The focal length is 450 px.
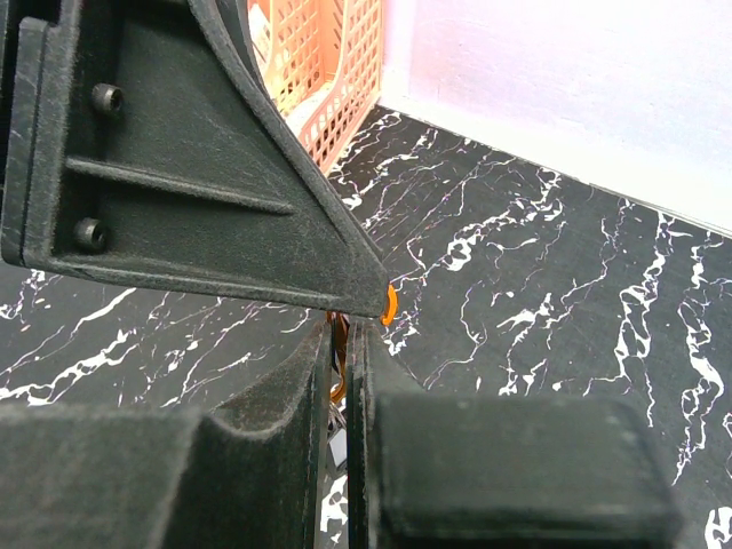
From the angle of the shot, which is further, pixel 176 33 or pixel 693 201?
pixel 693 201

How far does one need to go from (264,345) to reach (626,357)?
0.289 metres

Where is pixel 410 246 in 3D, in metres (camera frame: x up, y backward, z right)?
(0.031, -0.434, 0.042)

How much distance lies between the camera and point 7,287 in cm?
40.1

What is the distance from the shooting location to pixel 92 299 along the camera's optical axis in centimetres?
39.3

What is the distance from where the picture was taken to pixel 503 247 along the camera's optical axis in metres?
0.433

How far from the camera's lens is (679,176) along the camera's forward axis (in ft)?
1.522

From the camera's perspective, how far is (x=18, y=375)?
344mm

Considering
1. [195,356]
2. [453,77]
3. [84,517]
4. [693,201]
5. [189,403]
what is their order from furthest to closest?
[453,77]
[693,201]
[195,356]
[189,403]
[84,517]

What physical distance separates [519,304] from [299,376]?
0.326m

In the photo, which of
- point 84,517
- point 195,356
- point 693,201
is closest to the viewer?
point 84,517

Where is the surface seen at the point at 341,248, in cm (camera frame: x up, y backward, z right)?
(0.8, -11.7, -0.7)

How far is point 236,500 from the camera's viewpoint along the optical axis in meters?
0.045

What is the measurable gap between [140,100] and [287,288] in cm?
5.6

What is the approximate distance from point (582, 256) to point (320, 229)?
0.378 metres

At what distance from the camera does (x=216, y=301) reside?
1.282 ft

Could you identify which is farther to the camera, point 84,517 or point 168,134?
point 168,134

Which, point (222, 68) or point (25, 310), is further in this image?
point (25, 310)

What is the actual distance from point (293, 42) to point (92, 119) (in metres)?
0.485

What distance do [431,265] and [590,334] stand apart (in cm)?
14.6

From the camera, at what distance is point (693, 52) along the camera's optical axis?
40.0 cm

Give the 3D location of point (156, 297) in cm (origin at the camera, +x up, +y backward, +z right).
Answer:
(-1.7, -39.4, -18.5)

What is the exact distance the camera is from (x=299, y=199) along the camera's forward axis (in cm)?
11.3
